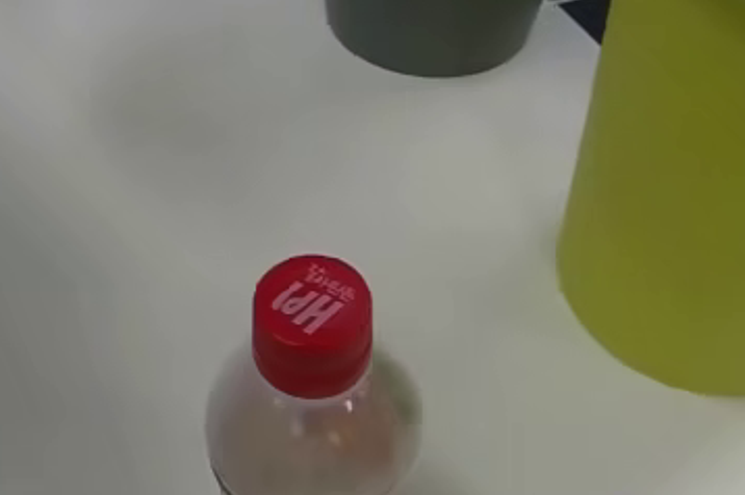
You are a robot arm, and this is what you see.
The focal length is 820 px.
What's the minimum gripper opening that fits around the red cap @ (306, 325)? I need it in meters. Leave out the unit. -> 0.029
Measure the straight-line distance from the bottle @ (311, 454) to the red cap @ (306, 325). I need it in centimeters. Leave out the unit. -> 4.6
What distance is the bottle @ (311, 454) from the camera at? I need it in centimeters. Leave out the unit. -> 22.8
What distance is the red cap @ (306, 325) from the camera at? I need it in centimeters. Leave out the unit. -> 20.0
